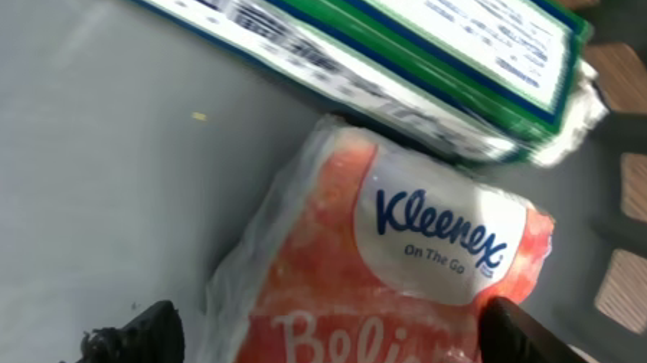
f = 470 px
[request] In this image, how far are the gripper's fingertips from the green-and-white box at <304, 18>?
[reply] 0.061 meters in a straight line.
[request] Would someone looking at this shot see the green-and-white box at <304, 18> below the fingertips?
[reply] No.
